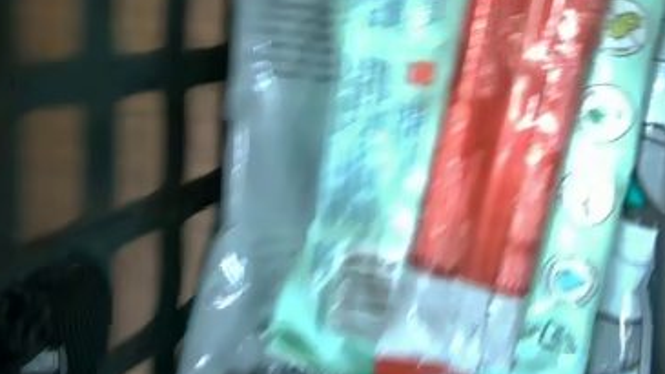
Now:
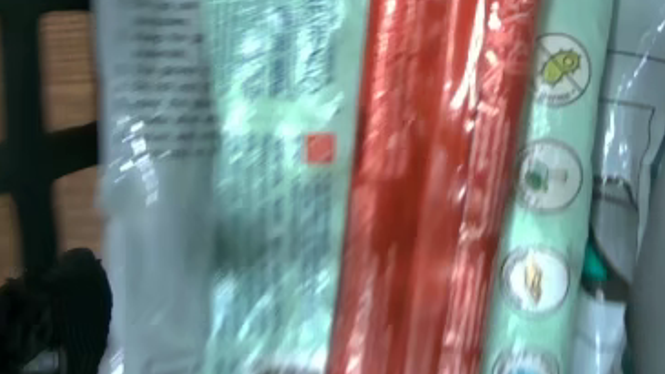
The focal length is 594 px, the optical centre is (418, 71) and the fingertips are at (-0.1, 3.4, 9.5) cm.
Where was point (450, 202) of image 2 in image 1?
[526, 124]
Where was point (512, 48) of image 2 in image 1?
[590, 3]
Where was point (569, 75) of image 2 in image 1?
[631, 32]
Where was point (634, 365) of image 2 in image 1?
[660, 281]
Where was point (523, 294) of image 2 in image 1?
[576, 208]
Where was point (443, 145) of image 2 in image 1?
[524, 77]
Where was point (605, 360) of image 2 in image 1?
[636, 275]
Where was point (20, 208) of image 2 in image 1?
[167, 104]
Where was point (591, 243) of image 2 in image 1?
[634, 175]
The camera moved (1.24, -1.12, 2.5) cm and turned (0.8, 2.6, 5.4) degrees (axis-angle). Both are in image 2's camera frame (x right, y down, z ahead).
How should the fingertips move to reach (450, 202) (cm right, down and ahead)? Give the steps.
Same point in image 1: (526, 124)
Lens distortion: small
With the camera's turn undone = (526, 124) rotated by (-0.8, -2.6, -5.4) degrees = (503, 123)
Disparity in y = 123 - 202 = -79 px
Pixels from centre = 123 - 71 = 52 px
Depth = (focal length · move down - pixels from centre · move ahead) / disparity = (594 · (-1.12) - 52 · 2.5) / (-79) = (-665.28 - 130) / (-79) = -795.28 / (-79) = 10.1 cm
Right of the camera = (x - centre x) · depth / focal length = (450 - 418) · 10.1 / 594 = 0.5 cm
Down from the camera = (y - centre y) · depth / focal length = (202 - 71) · 10.1 / 594 = 2.2 cm
From the fingertips = (right, down, depth) - fingertips = (0.5, 2.2, 10.1) - (-0.1, 3.4, 9.5) = (0.6, -1.2, 0.6) cm
Between the fingers? maybe
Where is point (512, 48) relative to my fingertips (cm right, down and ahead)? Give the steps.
Same point in image 1: (590, 3)
Lens distortion: small
With the camera's turn undone = (590, 3) rotated by (-0.8, -2.6, -5.4) degrees = (554, -2)
Disparity in y = -2 - 48 = -50 px
Pixels from centre = -2 - 71 = -73 px
Depth = (focal length · move down - pixels from centre · move ahead) / disparity = (594 · (-1.12) - (-73) · 2.5) / (-50) = (-665.28 - (-182.5)) / (-50) = -482.78 / (-50) = 9.7 cm
Right of the camera = (x - centre x) · depth / focal length = (512 - 418) · 9.7 / 594 = 1.5 cm
Down from the camera = (y - centre y) · depth / focal length = (48 - 71) · 9.7 / 594 = -0.4 cm
From the fingertips = (right, down, depth) - fingertips = (1.5, -0.4, 9.7) - (-0.1, 3.4, 9.5) = (1.6, -3.8, 0.2) cm
Between the fingers? no
